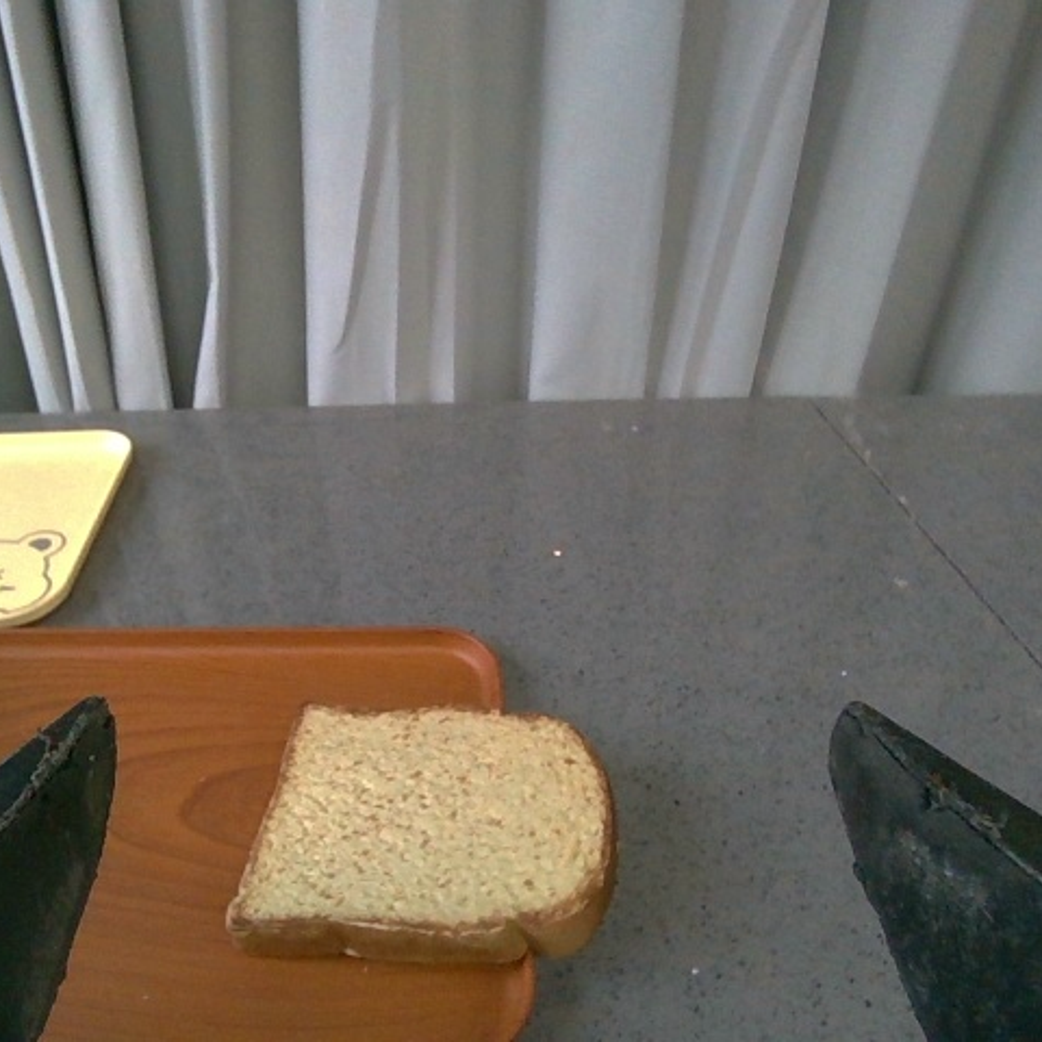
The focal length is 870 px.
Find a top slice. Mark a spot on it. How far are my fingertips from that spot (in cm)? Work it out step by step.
Where the fingertips would meet: pixel (470, 725), depth: about 10.0 cm
Top slice: pixel (428, 834), depth: about 34.1 cm
Forward = object depth - fingertip depth = 34.1 - 10.0 = 24.1 cm
Right of the fingertips: about 0.3 cm
Down from the fingertips: about 9.7 cm
Total distance = sqrt(forward^2 + right^2 + down^2) = sqrt(24.1^2 + 0.3^2 + 9.7^2) = 26.0 cm
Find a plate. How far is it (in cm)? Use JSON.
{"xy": [207, 700], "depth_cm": 43.7}
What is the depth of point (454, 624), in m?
0.49
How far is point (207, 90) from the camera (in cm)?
58.2
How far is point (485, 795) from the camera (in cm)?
35.2
